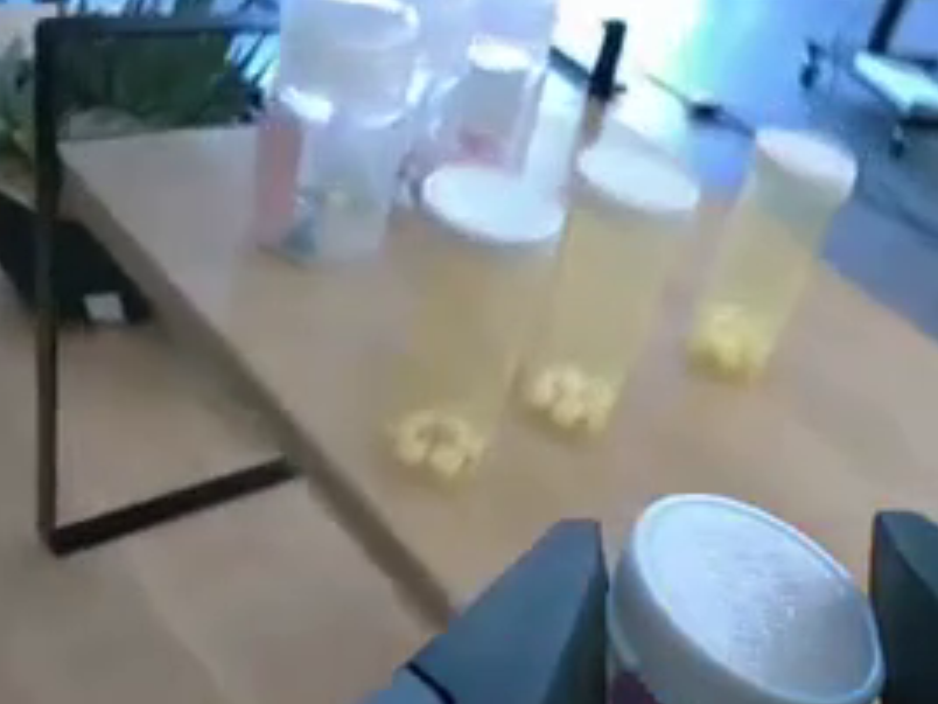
distance from camera to the small potted plant near <169, 82> (centimetres)	46.3
the yellow bottle near <806, 169> len (centimetres)	6.7
the yellow bottle near <806, 169> est. width (centimetres)	2.3
viewer distance to the yellow bottle near <806, 169> (centimetres)	26.9
